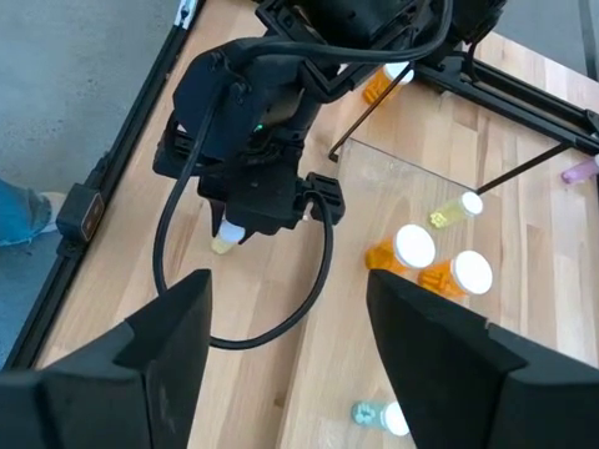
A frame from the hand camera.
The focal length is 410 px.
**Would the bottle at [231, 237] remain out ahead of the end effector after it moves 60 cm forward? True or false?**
false

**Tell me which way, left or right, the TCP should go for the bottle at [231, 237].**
left

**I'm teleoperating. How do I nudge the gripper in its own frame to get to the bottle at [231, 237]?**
left by 2.4 cm / down by 10.2 cm / forward by 28.4 cm

